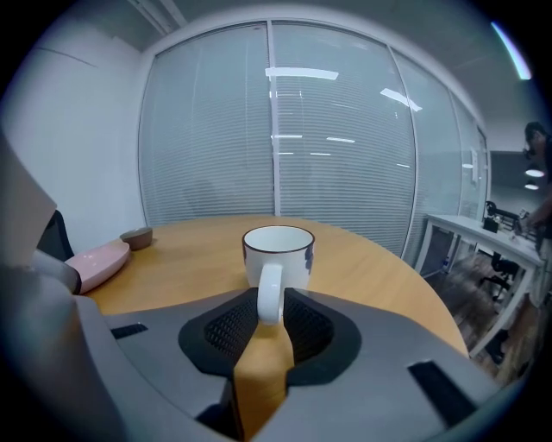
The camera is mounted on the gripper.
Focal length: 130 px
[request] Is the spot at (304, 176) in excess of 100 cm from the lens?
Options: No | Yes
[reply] No
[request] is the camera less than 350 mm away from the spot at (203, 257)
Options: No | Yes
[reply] Yes
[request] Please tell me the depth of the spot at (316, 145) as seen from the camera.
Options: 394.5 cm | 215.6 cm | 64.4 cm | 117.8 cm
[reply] 64.4 cm
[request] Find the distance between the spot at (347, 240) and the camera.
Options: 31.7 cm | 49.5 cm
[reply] 31.7 cm
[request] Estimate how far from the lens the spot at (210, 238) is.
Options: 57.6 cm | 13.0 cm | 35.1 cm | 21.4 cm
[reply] 35.1 cm
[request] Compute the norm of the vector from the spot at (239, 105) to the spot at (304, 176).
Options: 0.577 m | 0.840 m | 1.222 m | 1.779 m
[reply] 0.577 m
